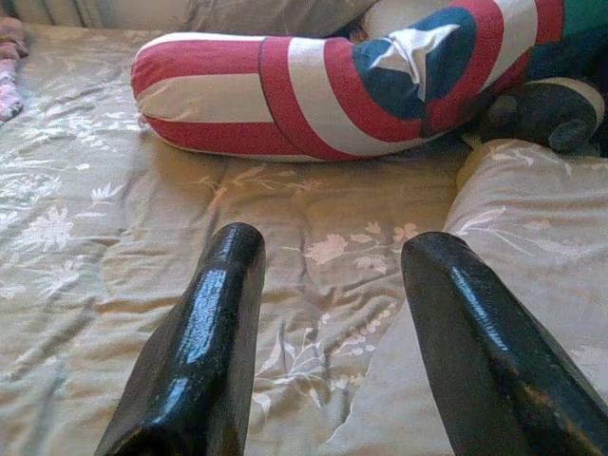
Compute the depth of point <32, 28> in camera coordinates. [centimetres] Leave out the unit.
Answer:
113.1
How much distance separates the camera from point <72, 58> (centimetres)? Leave out the unit.
Answer:
100.6
Tell me the depth offset from point <363, 252> to point <305, 14>. [centimetres] Leave out the unit.
Answer:
50.0
If I'm looking through this camera, how far away is point <351, 48> (centimetres)? Leave out the unit.
Answer:
62.5
Compared with point <64, 146>, is point <110, 363> closer to the camera? Return a boolean.
Answer:
True
What's the distance between point <363, 252> and point <110, 363> (centimetres)? Leave out the unit.
Answer:
35.5
